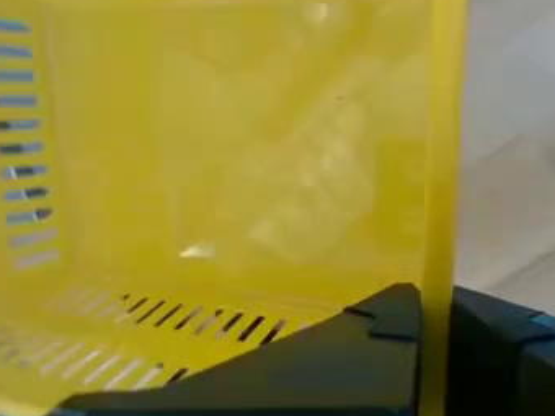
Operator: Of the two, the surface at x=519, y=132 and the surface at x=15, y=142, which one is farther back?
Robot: the surface at x=519, y=132
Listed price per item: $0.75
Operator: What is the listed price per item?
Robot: The listed price is $0.75 per item.
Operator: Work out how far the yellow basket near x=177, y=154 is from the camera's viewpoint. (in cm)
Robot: 20.7cm
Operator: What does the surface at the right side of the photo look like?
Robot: A pale, greyish-beige surface
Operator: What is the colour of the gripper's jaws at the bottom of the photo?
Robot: Mostly black
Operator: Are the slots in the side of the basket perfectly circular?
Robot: No, they are narrow and elongated.
